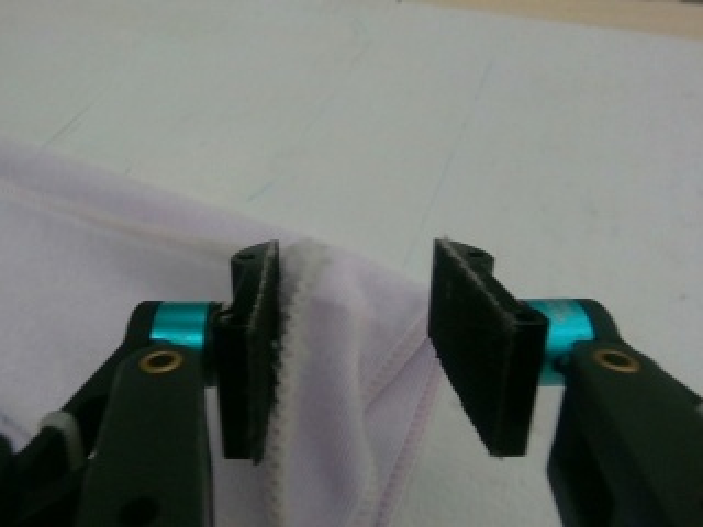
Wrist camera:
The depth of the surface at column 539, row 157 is 221 millimetres.
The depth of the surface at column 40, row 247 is 203 millimetres.
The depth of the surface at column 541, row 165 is 218 millimetres.
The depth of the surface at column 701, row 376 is 162 millimetres.
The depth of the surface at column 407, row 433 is 147 millimetres.
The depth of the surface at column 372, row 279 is 184 millimetres.
